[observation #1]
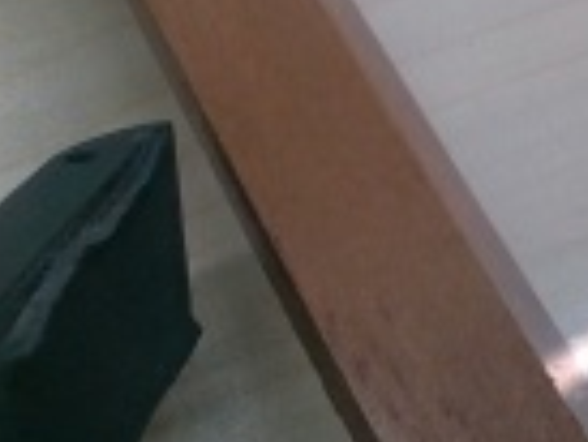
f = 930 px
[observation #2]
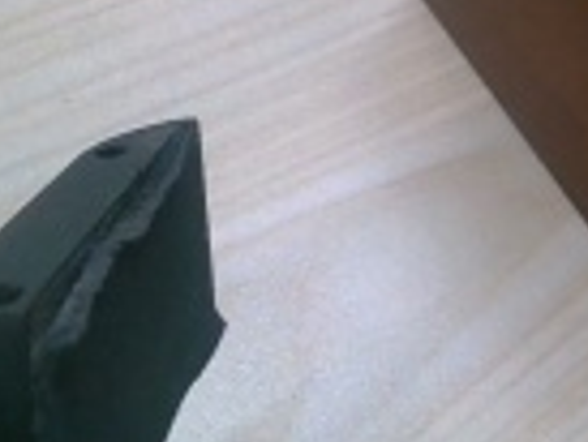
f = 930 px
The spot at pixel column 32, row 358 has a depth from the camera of 2.6 inches.
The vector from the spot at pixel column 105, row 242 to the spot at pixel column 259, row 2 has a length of 5.1 inches.
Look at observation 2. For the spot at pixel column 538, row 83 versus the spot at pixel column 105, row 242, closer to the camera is the spot at pixel column 105, row 242.
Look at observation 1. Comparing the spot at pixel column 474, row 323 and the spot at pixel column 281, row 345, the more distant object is the spot at pixel column 281, row 345.
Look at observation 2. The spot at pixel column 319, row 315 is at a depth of 6.6 inches.
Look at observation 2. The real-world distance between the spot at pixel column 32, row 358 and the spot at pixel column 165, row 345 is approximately 0.8 inches.
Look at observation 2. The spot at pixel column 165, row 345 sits 3.3 inches from the camera.
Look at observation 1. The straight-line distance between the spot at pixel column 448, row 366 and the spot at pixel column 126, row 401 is 1.1 inches.
